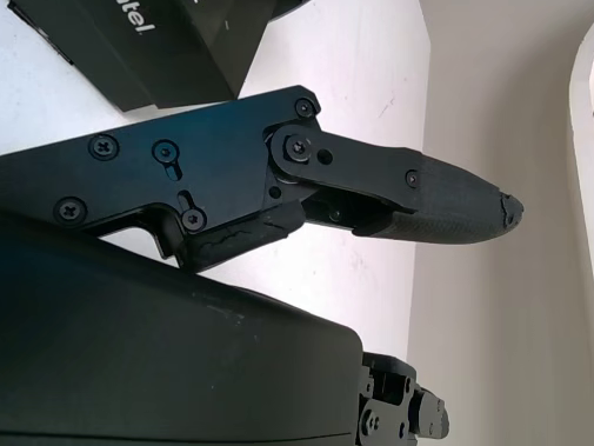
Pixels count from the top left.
(1) what's the real distance the surface at x=213, y=190 to the surface at x=469, y=66
Solution: It's about 94.6 cm.
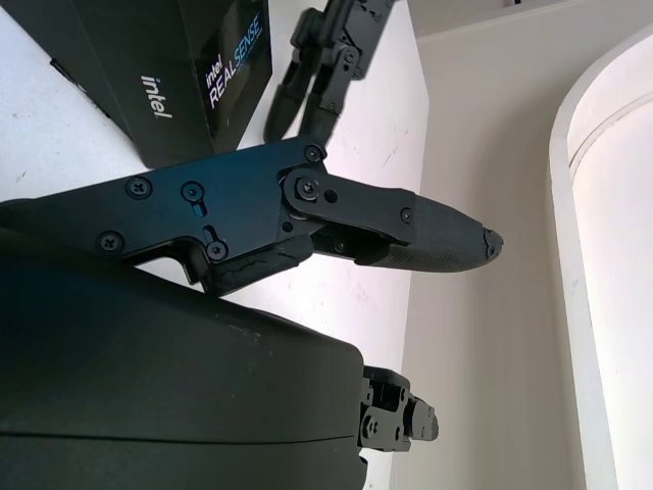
(2) what's the real distance the surface at x=419, y=219 to the surface at x=482, y=149
Solution: It's about 84.3 cm.
